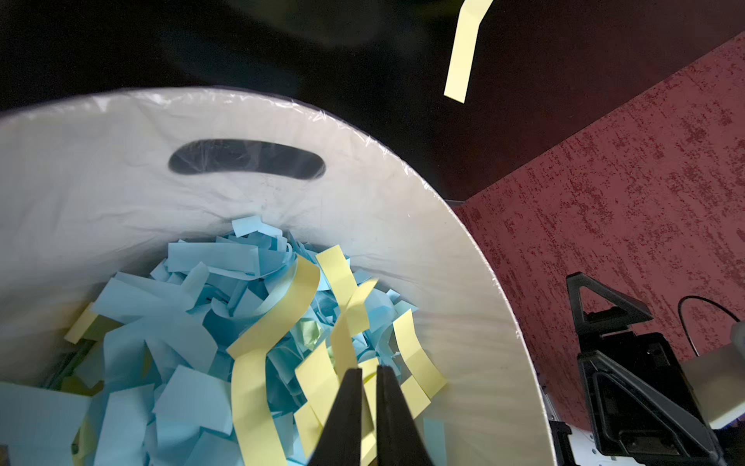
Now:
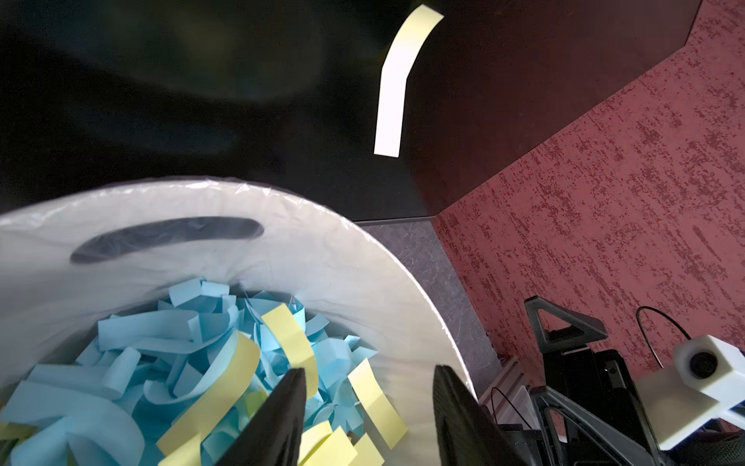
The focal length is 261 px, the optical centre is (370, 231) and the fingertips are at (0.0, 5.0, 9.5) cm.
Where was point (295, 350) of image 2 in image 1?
[344, 292]
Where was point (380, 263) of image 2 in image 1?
[433, 214]
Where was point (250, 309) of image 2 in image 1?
[303, 250]
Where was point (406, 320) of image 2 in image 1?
[452, 274]
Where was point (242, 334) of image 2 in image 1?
[303, 263]
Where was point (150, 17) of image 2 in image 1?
out of view
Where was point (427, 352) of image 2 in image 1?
[472, 306]
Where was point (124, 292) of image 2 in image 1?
[195, 216]
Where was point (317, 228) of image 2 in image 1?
[376, 172]
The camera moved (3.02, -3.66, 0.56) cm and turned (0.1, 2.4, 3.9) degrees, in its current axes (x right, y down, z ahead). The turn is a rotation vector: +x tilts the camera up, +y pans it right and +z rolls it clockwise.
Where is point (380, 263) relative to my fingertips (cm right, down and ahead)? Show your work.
In image 1: (433, 214)
Lens distortion: small
With the camera's turn undone = (433, 214) rotated by (-0.1, -2.4, -3.9) degrees = (420, 211)
Shift in y = 211 - 263 = -52 px
Pixels from centre = 211 - 231 = -20 px
Depth = (focal length * move down - pixels from centre * move ahead) / shift = (261 * (-3.66) - (-20) * 0.56) / (-52) = (-955.26 - (-11.2)) / (-52) = -944.06 / (-52) = 18.2 cm
Right of the camera = (x - centre x) * depth / focal length = (380 - 370) * 18.2 / 261 = 0.7 cm
Down from the camera = (y - centre y) * depth / focal length = (263 - 231) * 18.2 / 261 = 2.2 cm
From the fingertips = (right, down, depth) - fingertips = (0.7, 2.2, 18.2) - (0.0, 5.0, 9.5) = (0.7, -2.8, 8.7) cm
Between the fingers? no
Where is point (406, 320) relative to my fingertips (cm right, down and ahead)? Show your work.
In image 1: (452, 274)
Lens distortion: small
With the camera's turn undone = (452, 274) rotated by (-0.1, -2.4, -3.9) degrees = (443, 269)
Shift in y = 269 - 320 = -51 px
Pixels from centre = 269 - 231 = 38 px
Depth = (focal length * move down - pixels from centre * move ahead) / shift = (261 * (-3.66) - 38 * 0.56) / (-51) = (-955.26 - 21.28) / (-51) = -976.54 / (-51) = 19.1 cm
Right of the camera ≈ 2.6 cm
Down from the camera ≈ 6.1 cm
From the fingertips = (right, down, depth) - fingertips = (2.6, 6.1, 19.1) - (0.0, 5.0, 9.5) = (2.6, 1.1, 9.6) cm
Between the fingers? no
